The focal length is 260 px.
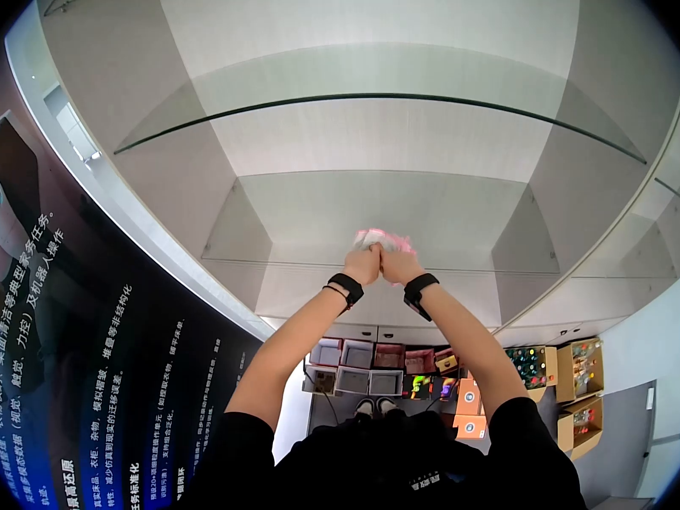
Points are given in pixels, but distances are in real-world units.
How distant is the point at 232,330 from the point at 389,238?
0.68 metres

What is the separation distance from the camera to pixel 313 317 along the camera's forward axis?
0.38 m

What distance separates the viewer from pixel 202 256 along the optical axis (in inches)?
26.05

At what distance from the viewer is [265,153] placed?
0.73 m

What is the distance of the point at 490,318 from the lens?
868 mm

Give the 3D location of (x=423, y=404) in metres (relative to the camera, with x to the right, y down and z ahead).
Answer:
(0.424, 0.755, 1.120)

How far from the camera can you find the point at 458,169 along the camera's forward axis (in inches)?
28.26

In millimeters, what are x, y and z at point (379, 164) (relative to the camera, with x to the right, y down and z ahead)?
(116, -267, 734)

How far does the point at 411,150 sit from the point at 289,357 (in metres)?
0.61

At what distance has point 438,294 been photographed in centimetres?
37.8

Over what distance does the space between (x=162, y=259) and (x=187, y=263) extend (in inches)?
3.48

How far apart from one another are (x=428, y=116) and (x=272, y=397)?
2.207 ft

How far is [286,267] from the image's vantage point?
110.8 cm

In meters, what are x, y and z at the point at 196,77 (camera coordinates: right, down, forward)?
(-0.365, -0.458, 0.478)

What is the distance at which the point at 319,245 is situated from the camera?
106.0cm

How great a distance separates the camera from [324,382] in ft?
4.31

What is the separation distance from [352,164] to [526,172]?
57.2cm
